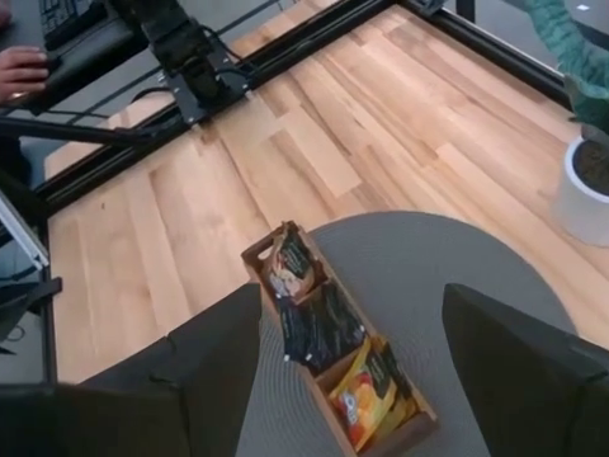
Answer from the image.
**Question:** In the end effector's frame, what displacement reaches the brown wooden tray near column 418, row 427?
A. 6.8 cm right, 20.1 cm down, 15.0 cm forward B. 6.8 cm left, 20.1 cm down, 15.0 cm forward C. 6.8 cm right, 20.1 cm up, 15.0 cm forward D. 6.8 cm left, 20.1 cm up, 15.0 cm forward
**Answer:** A.

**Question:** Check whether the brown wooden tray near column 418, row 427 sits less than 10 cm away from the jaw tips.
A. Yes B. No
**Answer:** B.

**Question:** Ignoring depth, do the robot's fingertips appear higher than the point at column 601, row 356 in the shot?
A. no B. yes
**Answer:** B.

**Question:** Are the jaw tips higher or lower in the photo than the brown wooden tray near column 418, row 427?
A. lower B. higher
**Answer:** B.

